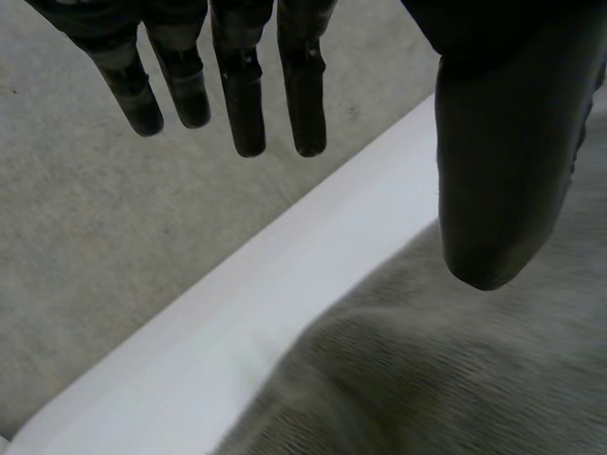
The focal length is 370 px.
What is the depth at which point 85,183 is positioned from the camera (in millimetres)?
555

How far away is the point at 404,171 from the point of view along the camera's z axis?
0.54 m

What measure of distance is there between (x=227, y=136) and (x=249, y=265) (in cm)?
23.4

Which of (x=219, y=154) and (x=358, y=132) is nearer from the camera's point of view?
(x=219, y=154)

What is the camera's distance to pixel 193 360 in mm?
421

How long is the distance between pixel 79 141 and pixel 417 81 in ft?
2.17

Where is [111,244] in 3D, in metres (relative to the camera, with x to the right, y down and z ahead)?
(-0.301, 0.021, 0.579)

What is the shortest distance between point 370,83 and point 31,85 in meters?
0.57

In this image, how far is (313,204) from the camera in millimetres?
641

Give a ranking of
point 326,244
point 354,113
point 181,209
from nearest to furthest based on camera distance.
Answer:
point 326,244 < point 181,209 < point 354,113

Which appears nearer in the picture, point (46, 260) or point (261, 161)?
point (46, 260)

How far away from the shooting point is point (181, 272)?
24.81 inches

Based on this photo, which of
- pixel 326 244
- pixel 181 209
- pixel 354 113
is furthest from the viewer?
pixel 354 113

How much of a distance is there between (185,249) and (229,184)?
0.13 m

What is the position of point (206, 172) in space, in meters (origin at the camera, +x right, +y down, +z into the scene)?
(-0.166, -0.098, 0.630)

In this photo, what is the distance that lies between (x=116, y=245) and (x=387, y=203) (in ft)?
1.38

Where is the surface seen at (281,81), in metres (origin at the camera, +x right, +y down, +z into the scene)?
(-0.042, -0.268, 0.668)

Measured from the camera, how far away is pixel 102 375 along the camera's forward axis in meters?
0.53

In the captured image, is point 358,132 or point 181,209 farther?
point 358,132

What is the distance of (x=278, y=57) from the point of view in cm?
66.0

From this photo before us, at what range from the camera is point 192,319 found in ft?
1.70

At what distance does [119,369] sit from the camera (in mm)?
516

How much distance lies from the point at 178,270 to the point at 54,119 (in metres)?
0.29
